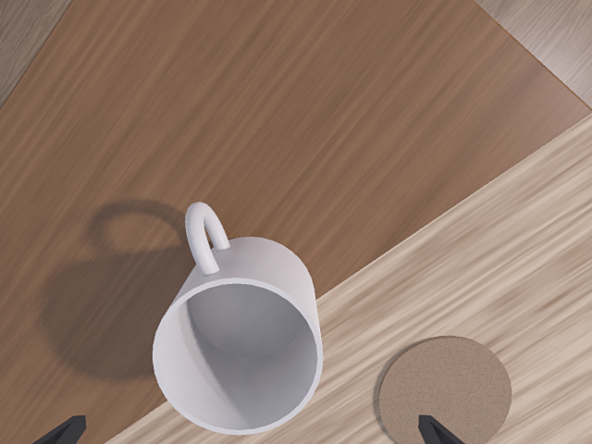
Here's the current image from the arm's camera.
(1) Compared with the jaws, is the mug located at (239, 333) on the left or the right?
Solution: left
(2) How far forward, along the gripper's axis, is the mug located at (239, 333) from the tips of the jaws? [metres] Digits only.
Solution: 0.206
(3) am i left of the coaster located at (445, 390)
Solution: yep
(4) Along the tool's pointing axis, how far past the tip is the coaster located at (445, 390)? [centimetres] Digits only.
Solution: 20.8
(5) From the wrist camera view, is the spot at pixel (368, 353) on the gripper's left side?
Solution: nope
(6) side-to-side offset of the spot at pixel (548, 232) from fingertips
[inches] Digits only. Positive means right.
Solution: +7.5
